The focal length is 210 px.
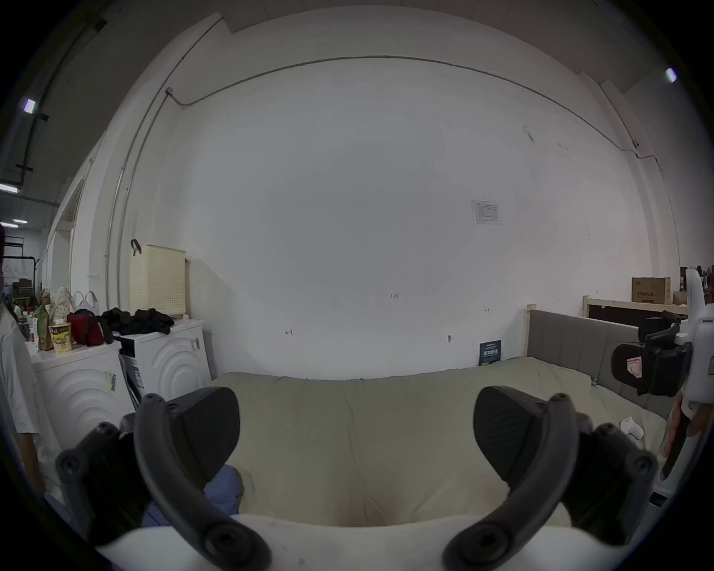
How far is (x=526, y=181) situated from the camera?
3.829 feet

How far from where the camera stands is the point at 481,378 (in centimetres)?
96.0

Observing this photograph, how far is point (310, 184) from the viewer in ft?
4.084

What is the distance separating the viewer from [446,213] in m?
1.211

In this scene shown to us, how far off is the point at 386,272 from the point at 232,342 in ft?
3.737

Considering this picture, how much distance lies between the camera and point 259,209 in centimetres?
125.9

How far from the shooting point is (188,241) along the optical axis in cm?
128.9

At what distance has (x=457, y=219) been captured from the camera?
120.8cm

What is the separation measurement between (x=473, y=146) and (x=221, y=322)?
223.4 cm

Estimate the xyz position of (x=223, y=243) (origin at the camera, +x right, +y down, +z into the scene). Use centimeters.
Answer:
(-93.4, -30.2, 127.2)

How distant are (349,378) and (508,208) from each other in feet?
5.202

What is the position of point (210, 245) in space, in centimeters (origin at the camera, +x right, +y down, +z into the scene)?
(-106.1, -29.6, 127.8)

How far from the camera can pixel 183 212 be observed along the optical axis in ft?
4.234

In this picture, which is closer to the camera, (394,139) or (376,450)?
(376,450)

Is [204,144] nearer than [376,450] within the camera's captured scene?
No

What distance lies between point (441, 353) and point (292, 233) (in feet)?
3.918
